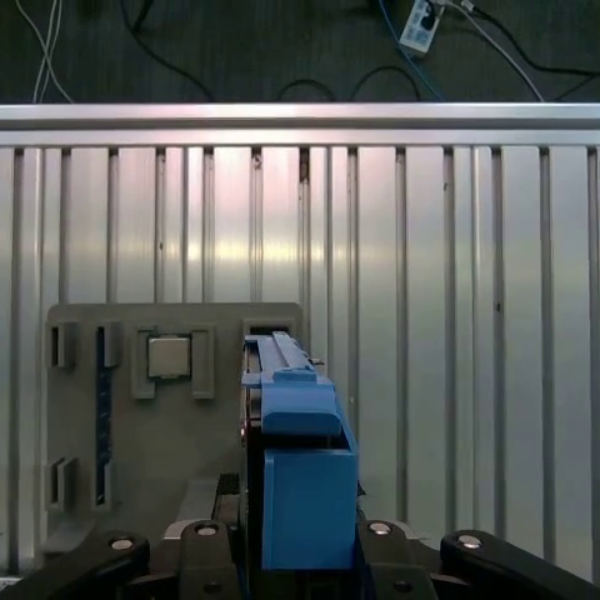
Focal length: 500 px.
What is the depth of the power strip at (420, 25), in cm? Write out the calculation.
True size ~ 7.6 cm
Edge pixels: (408, 21), (436, 32)
Size in pixels = sqrt((436 - 408)**2 + (32 - 21)**2) = 30 px
Depth = focal length * true size / size in pixels = 500 * 7.6 / 30 = 126.7 cm
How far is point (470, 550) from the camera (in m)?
0.106
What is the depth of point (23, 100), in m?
1.273
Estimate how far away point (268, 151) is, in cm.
41.4
